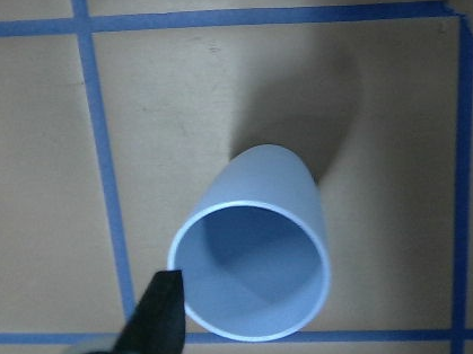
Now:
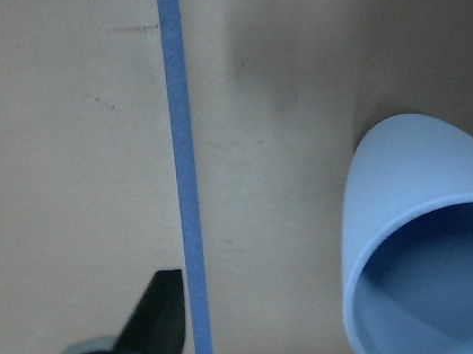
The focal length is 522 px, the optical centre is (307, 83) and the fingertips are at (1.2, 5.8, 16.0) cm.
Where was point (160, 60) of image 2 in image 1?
[86, 107]
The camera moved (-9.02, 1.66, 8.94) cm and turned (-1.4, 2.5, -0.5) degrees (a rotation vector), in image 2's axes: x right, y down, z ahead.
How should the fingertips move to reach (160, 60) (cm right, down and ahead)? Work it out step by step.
In image 1: (86, 107)
Lens distortion: small
Corrected for the turn = (86, 107) rotated by (1.4, -2.5, 0.5) degrees = (59, 93)
Parallax in x = 59 − 160 = -101 px
Pixels from centre = 59 − 307 = -248 px
Depth = (focal length × move right − pixels from centre × move ahead) ÷ parallax = (522 × (-9.02) − (-248) × 8.94) ÷ (-101) = (-4708.44 − (-2217.12)) ÷ (-101) = -2491.32 ÷ (-101) = 24.7 cm
Right of the camera = (x − centre x) × depth ÷ focal length = (160 − 307) × 24.7 ÷ 522 = -7.0 cm
Down from the camera = (y − centre y) × depth ÷ focal length = (60 − 83) × 24.7 ÷ 522 = -1.1 cm
From the fingertips = (right, down, depth) − fingertips = (-7.0, -1.1, 24.7) − (1.2, 5.8, 16.0) = (-8.2, -6.9, 8.7) cm
Is that point where the fingertips would close? no
